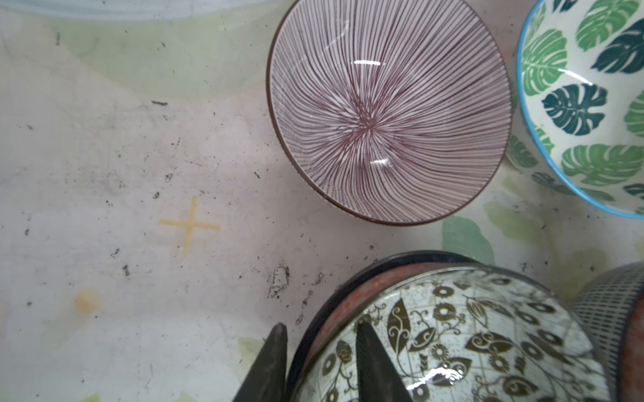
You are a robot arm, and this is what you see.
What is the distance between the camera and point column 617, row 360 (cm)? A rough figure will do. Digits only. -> 11
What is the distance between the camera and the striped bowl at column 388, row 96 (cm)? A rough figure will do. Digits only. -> 16
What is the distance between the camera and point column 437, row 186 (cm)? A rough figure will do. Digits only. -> 13
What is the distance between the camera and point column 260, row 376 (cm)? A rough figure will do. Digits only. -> 7
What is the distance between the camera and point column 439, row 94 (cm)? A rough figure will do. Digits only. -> 15
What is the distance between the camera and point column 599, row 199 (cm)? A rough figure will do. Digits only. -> 13
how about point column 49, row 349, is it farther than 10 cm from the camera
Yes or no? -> Yes.
